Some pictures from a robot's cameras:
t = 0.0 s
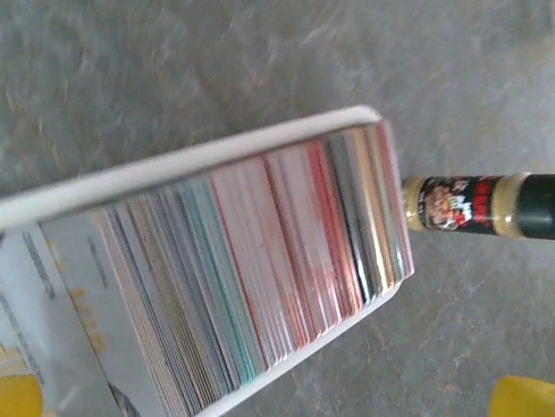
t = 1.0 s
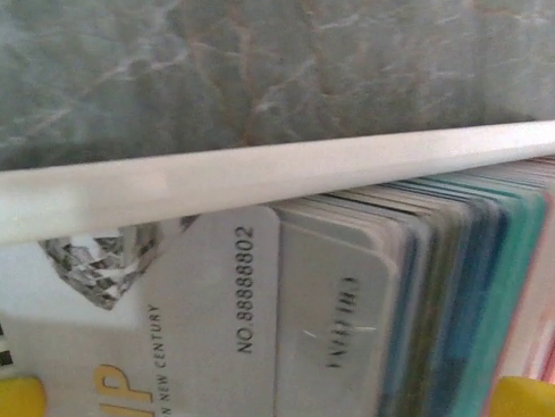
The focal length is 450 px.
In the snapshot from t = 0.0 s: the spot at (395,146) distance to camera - 12.2 inches
